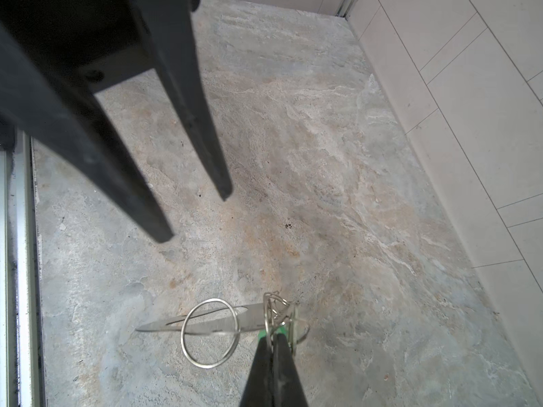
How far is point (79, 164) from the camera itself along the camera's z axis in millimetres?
66

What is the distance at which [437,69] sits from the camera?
1.750 feet

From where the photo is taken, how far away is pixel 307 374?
303 millimetres

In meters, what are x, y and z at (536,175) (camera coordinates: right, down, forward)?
(0.465, -0.046, 0.416)

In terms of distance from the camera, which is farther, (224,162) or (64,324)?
(64,324)

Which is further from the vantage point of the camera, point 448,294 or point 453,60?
point 453,60

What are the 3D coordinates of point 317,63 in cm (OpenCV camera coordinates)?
(10.9, -30.9, 56.9)

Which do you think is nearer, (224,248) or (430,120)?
(224,248)

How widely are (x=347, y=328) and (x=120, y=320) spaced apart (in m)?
0.314

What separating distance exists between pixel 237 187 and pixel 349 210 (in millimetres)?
213

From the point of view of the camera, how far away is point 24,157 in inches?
11.47

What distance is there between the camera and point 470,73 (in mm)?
485

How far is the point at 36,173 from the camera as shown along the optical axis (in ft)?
0.949

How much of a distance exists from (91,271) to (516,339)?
2.474 feet

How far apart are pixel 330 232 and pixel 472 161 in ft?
1.164

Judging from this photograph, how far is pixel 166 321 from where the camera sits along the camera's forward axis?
274 mm

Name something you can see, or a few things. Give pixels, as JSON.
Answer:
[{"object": "small green key", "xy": [262, 332]}, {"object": "large silver ring", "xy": [210, 332]}]

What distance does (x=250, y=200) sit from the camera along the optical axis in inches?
14.72
